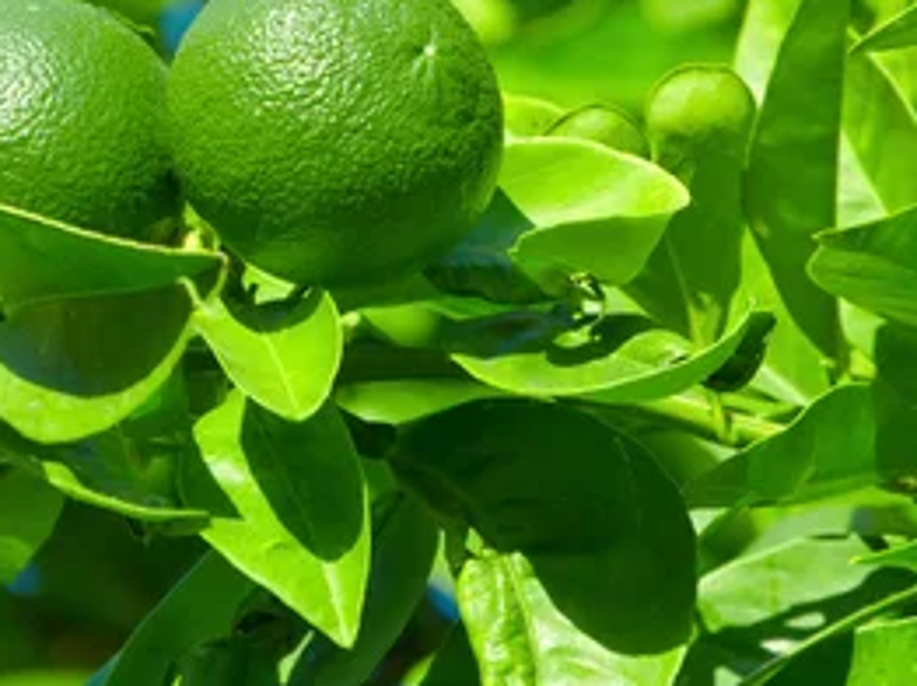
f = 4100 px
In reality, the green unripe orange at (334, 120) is 2.2 in wide.
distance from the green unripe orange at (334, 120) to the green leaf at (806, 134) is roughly 4.1 in
